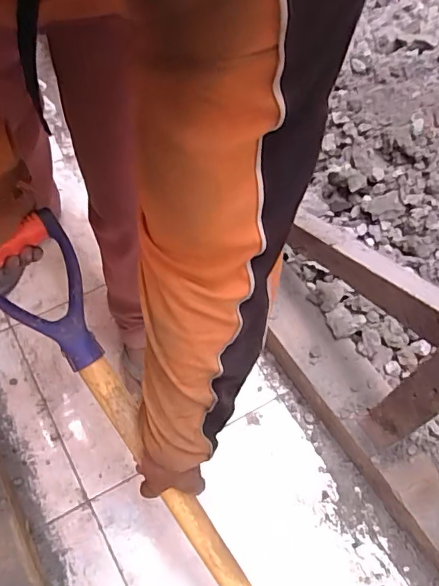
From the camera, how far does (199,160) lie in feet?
0.903

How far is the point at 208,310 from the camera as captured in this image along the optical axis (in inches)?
15.10

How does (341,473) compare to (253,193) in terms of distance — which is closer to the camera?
(253,193)

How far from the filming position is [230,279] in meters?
0.369

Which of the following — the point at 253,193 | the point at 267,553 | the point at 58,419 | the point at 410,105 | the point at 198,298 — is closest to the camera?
the point at 253,193

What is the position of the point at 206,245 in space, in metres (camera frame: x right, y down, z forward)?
(-0.009, -0.029, 0.324)

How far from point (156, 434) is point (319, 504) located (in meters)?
0.500

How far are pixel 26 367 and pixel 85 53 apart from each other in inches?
24.85

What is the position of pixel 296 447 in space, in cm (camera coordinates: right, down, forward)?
(14.5, 29.2, 91.6)

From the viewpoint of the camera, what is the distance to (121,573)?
0.776 metres

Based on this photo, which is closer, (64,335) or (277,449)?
(64,335)

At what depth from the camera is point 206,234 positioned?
1.041 feet

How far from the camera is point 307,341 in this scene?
93.4 centimetres

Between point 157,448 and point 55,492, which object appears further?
point 55,492

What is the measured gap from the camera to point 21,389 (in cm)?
94.3

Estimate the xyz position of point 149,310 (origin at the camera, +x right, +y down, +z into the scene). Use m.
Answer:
(-0.061, 0.016, 0.420)

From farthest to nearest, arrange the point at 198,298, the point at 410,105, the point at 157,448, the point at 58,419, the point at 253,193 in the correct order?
the point at 410,105 > the point at 58,419 > the point at 157,448 > the point at 198,298 > the point at 253,193

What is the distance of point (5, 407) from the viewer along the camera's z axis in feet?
3.014

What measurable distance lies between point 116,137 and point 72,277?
169mm

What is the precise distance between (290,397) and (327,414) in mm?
93

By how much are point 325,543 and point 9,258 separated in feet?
2.261

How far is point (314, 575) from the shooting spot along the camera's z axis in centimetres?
79.8

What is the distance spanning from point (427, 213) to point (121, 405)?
686 millimetres
